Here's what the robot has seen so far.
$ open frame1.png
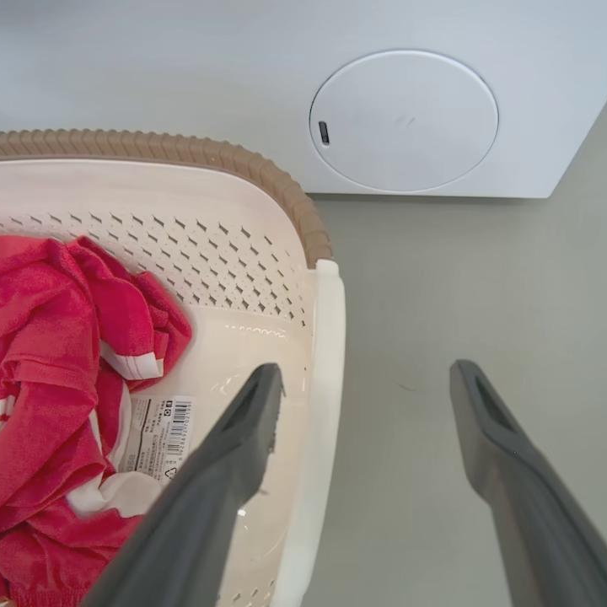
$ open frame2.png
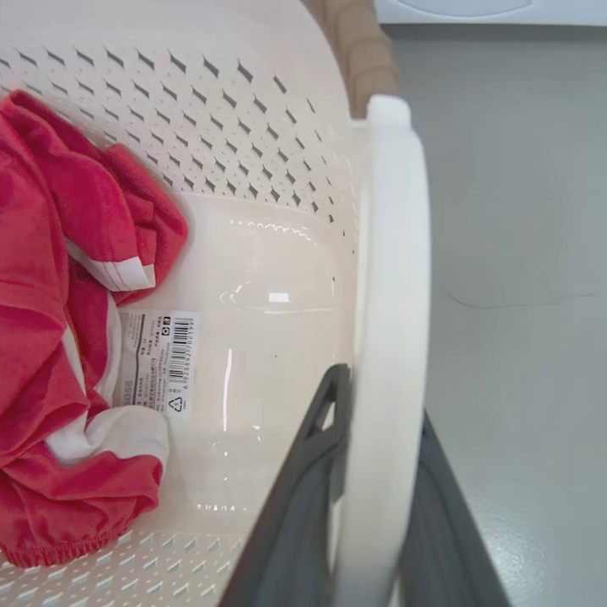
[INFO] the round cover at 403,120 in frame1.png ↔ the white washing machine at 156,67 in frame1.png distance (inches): 6
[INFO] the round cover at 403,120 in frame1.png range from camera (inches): 11
